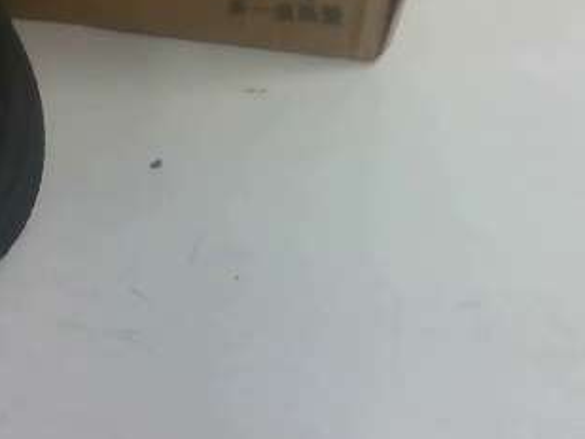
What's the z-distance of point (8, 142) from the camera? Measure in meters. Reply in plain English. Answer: The distance from the camera to point (8, 142) is 0.302 m.
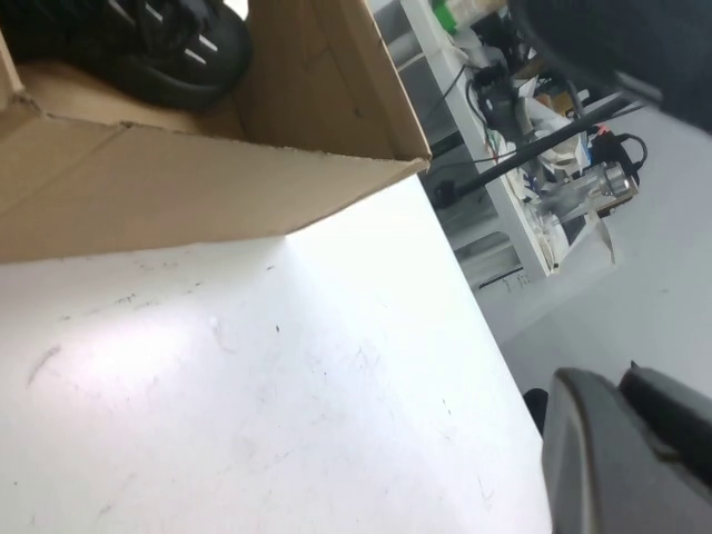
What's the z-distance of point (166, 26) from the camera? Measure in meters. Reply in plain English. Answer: The distance from the camera to point (166, 26) is 0.368 m.
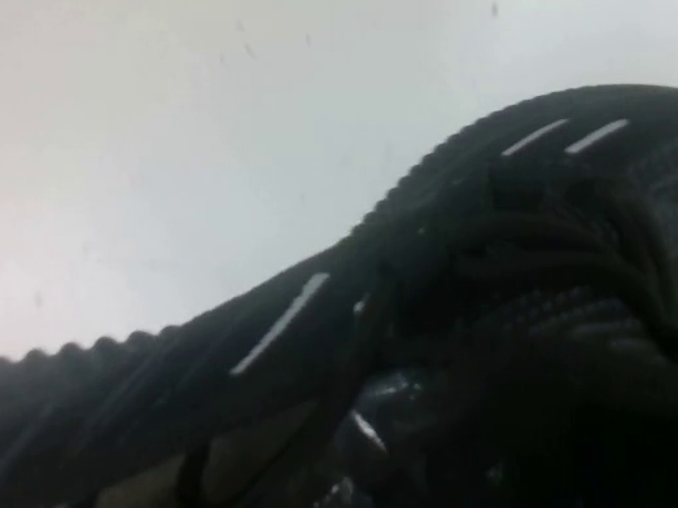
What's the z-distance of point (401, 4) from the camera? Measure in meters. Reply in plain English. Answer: The distance from the camera to point (401, 4) is 0.377 m.
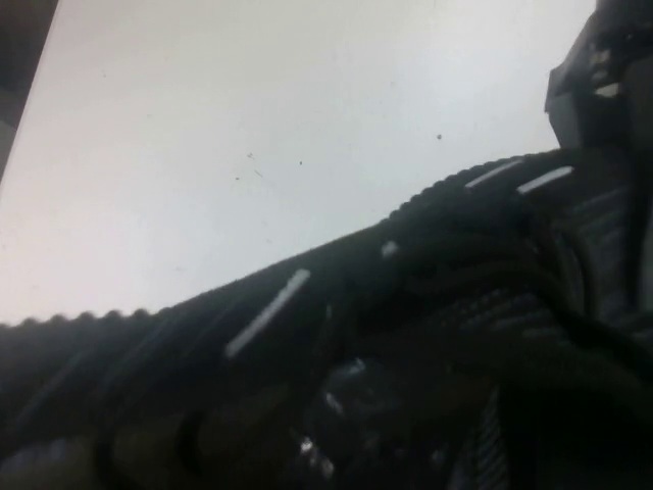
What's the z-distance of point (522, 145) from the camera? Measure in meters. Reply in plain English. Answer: The distance from the camera to point (522, 145) is 0.424 m.
